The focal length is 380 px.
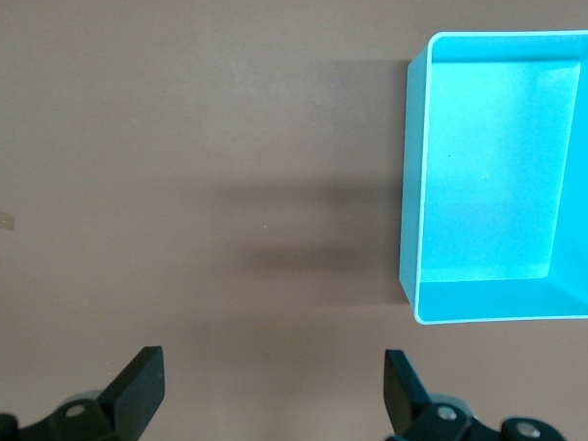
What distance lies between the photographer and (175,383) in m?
0.571

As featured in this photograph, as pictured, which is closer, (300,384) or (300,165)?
(300,165)

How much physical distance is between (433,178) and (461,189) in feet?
0.139

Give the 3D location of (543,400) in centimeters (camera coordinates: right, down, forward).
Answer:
(40.0, 28.9, 58.4)

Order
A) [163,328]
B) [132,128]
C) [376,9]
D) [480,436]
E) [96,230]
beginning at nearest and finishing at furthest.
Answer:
[480,436] < [376,9] < [132,128] < [96,230] < [163,328]

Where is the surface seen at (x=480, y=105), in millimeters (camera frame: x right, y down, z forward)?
(241, -149, 477)

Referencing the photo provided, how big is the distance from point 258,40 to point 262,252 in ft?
0.895

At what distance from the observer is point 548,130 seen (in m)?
0.485

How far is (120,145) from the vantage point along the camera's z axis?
1.600 ft

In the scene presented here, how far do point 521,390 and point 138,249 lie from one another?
2.039 feet

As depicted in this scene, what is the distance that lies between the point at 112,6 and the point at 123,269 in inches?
13.18

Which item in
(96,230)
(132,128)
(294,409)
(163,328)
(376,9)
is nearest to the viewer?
(376,9)

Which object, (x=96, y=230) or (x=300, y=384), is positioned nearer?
(x=96, y=230)

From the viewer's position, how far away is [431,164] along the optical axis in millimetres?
495

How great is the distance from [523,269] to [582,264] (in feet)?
0.240

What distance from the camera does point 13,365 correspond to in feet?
1.842

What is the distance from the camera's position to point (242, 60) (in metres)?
0.465

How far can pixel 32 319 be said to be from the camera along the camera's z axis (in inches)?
21.40

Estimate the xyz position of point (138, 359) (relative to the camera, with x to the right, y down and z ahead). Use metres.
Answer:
(-0.057, 0.051, 0.138)

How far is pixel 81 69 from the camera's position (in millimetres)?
466

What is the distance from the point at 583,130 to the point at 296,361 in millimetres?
501

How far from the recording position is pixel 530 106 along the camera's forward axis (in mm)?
478
